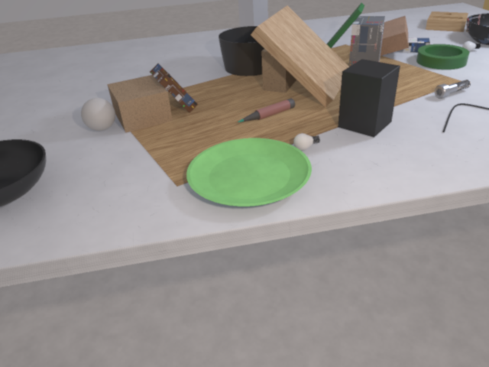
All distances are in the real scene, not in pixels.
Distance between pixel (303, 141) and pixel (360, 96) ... 11 cm
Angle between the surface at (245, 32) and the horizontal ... 86°
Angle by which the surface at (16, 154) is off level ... 54°
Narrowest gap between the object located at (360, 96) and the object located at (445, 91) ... 14 cm
